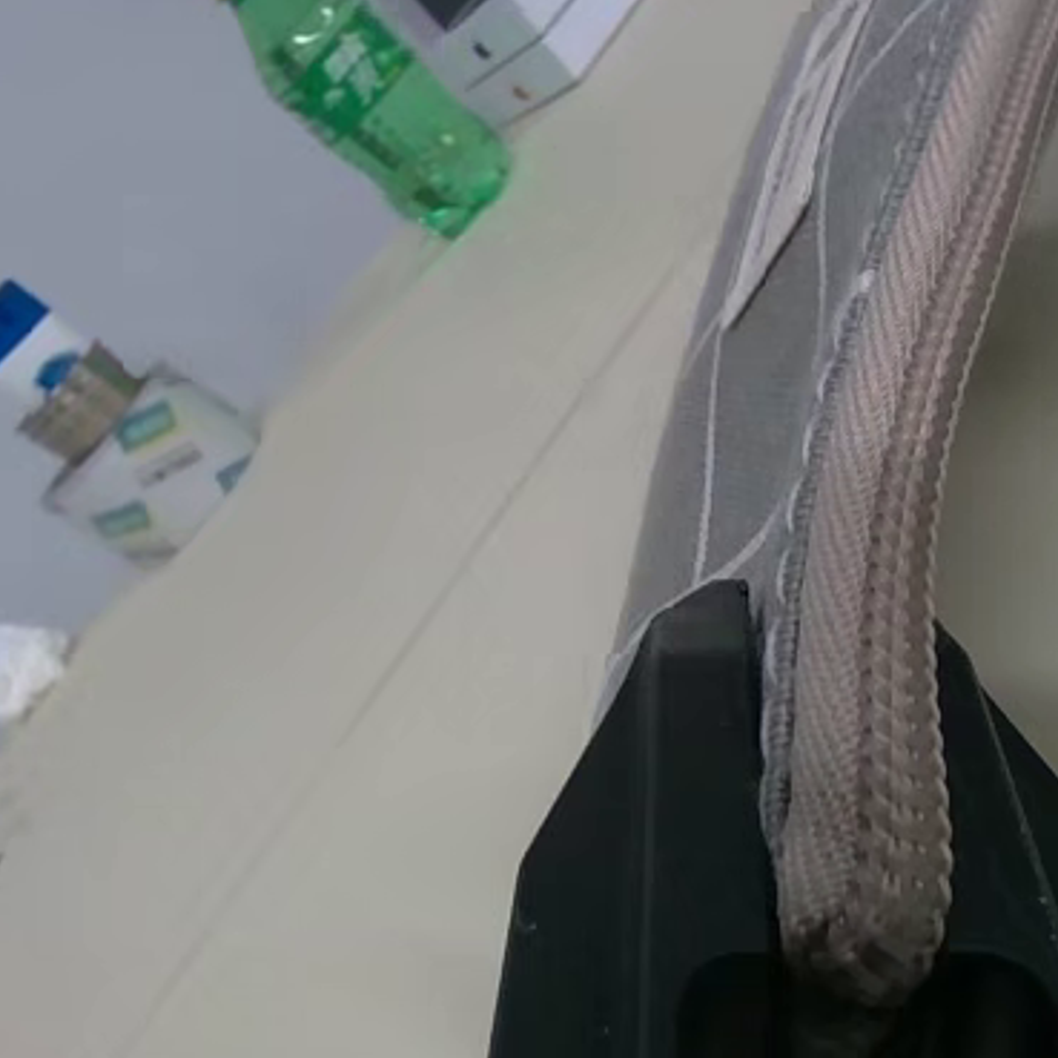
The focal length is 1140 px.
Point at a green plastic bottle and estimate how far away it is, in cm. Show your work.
Position in the image: (339, 70)
Edges: (301, 123), (392, 32)
Size in pixels = √((392 - 301)² + (123 - 32)²) = 129 px
Real size ≈ 5.8 cm
Depth = focal length × real size / size in pixels = 1140 × 5.8 / 129 = 51.3 cm
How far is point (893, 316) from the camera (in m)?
0.073
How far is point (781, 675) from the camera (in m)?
0.068
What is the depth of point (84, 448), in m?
0.525
